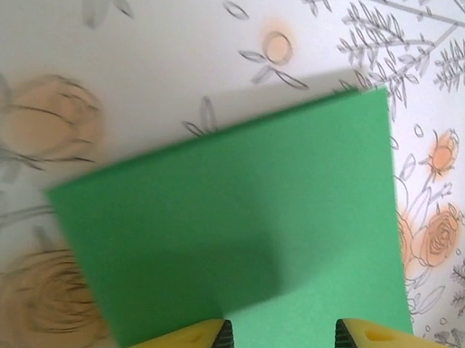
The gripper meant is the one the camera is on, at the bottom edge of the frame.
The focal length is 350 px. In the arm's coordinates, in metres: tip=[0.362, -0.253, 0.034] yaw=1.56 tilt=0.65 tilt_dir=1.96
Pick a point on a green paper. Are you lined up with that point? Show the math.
Green paper: at (258, 224)
Going straight down, the gripper lands at: (257, 312)
Error right in the picture ~ 0.000 m
Error up in the picture ~ 0.028 m
Picture right, in the arm's axes = (cos(yaw), sin(yaw)) = (cos(1.56), sin(1.56)) = (0.011, 1.000)
Picture up, in the arm's axes = (-sin(yaw), cos(yaw)) = (-1.000, 0.011)
Move = error right * picture right + error up * picture up = 0.000 * (0.011, 1.000) + 0.028 * (-1.000, 0.011) = (-0.028, 0.000) m
New position = tip + move = (0.362, -0.253) + (-0.028, 0.000) = (0.334, -0.253) m
Length of the move = sqrt((-0.028)**2 + 0.000**2) = 0.028 m
Lined up (within 0.02 m)? 0.028 >= 0.02, so no
